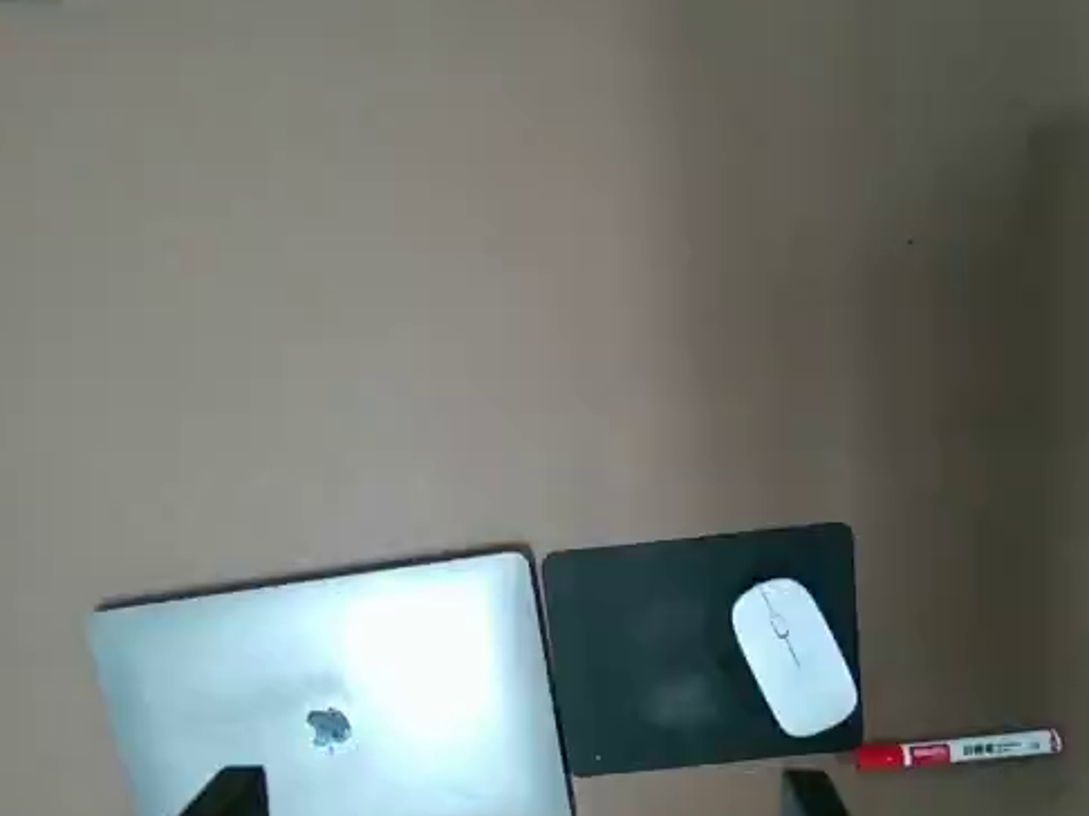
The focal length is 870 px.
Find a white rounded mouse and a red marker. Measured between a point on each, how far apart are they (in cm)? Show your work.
White rounded mouse: pixel (794, 651), depth ≈ 56.7 cm
Red marker: pixel (957, 747), depth ≈ 59.5 cm
Gap in the image plane ≈ 14.0 cm
Depth gap = 59.5 - 56.7 = 2.8 cm
Distance = √(gap in the image plane² + depth gap²) = √(14.0² + 2.8²) = 14.3 cm
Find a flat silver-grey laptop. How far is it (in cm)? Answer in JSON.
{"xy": [328, 705], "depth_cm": 59.0}
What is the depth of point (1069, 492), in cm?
57.2
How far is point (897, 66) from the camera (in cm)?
52.6
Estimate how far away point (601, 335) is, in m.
0.556
